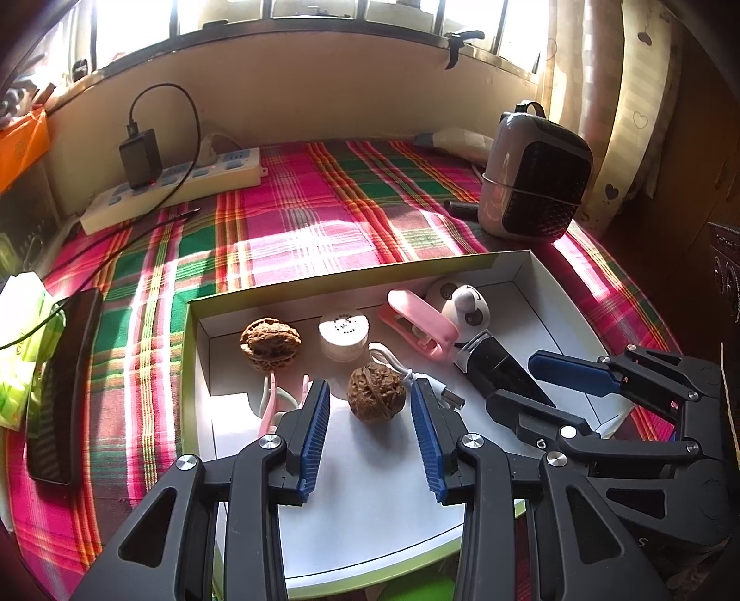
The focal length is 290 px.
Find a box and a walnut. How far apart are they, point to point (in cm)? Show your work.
Box: at (371, 522), depth ≈ 10.8 cm
Walnut: at (376, 393), depth ≈ 12.6 cm
Gap in the image plane ≈ 6.2 cm
Depth gap = 12.6 - 10.8 = 1.8 cm
Straight-line distance = √(gap in the image plane² + depth gap²) = √(6.2² + 1.8²) = 6.5 cm
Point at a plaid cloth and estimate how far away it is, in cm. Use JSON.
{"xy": [332, 207], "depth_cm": 26.3}
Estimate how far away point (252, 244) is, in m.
0.216
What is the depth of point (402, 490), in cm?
11.9
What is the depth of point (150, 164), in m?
0.225
